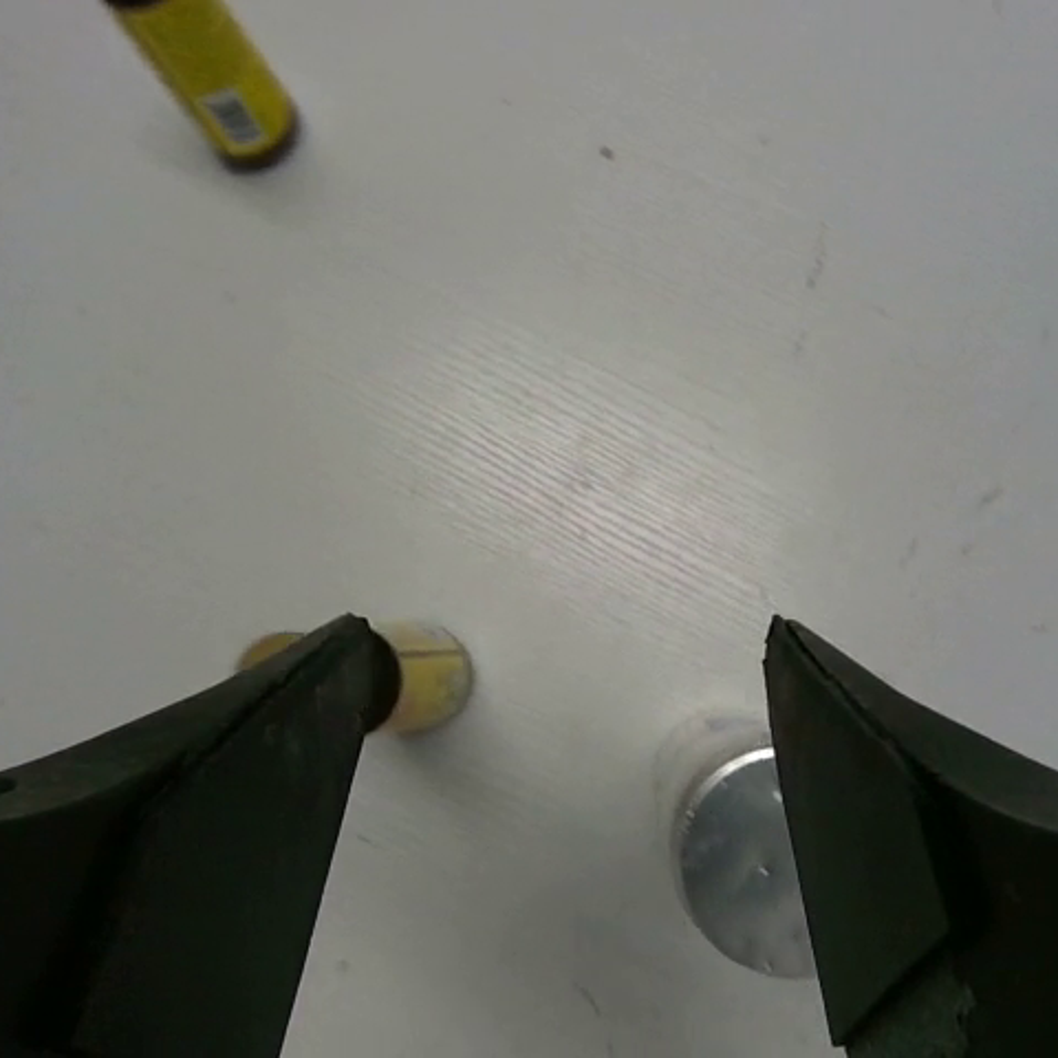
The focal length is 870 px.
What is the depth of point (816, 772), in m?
0.12
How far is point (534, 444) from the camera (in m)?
0.39
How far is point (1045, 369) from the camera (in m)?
0.38
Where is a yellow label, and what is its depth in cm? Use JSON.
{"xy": [190, 42], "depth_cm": 32.9}
